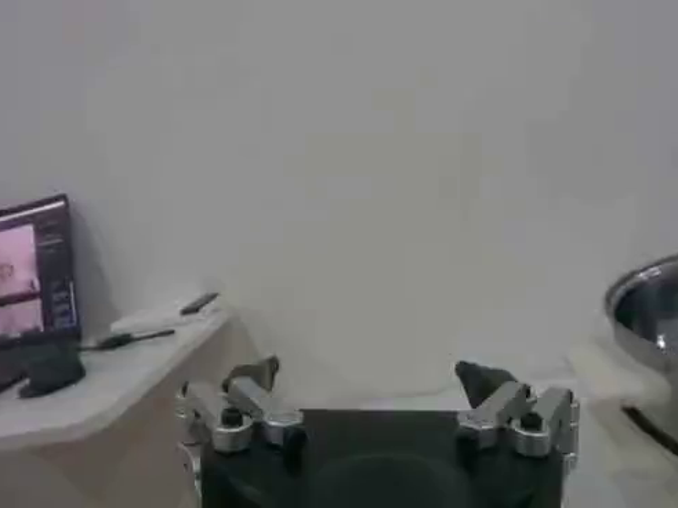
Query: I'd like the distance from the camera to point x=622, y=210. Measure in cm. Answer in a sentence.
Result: The camera sees point x=622, y=210 at a depth of 65.4cm.
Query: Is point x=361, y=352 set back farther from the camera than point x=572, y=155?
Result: yes
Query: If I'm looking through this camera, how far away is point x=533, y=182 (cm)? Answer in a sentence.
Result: Measured from the camera, point x=533, y=182 is 67.3cm away.
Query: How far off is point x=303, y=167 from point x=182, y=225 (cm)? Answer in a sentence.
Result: Point x=182, y=225 and point x=303, y=167 sit about 24.0cm from each other.
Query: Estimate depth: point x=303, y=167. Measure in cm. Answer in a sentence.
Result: Point x=303, y=167 has a depth from the camera of 74.0cm.
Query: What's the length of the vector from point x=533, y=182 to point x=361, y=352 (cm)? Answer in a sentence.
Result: The vector from point x=533, y=182 to point x=361, y=352 has a length of 38.7cm.
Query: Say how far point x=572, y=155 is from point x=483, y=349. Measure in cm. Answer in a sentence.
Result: The straight-line distance between point x=572, y=155 and point x=483, y=349 is 32.7cm.
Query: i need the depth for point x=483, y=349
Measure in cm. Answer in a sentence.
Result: Point x=483, y=349 appears at a camera distance of 73.4cm.
